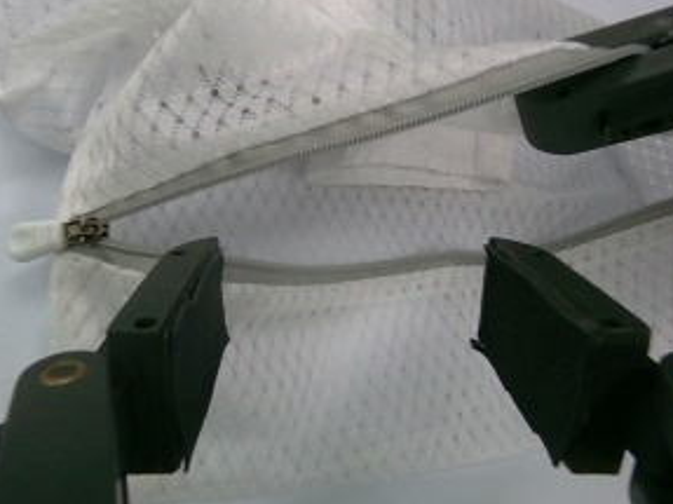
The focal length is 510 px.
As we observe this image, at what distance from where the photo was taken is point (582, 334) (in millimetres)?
72

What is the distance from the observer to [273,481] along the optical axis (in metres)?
0.148

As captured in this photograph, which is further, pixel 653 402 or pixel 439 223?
pixel 439 223

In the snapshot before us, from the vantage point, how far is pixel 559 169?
217mm

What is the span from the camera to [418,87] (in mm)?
102

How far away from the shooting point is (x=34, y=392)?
60 mm

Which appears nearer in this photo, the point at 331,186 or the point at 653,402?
the point at 653,402

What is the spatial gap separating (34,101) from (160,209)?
0.153 ft

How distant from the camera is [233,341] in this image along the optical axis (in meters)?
0.148

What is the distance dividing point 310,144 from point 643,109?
0.312 feet

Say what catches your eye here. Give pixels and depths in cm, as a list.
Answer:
- zipper slider [80,230]: 11.3 cm

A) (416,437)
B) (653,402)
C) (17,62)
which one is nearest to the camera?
(653,402)

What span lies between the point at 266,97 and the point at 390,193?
9.0cm

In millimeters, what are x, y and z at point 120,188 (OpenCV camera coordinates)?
(-48, -14, 109)

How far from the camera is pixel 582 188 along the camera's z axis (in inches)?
8.59

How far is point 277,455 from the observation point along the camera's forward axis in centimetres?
14.5

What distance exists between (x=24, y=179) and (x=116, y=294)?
0.208ft

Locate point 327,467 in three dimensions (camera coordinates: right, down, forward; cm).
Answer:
(-0.3, 6.6, 15.6)
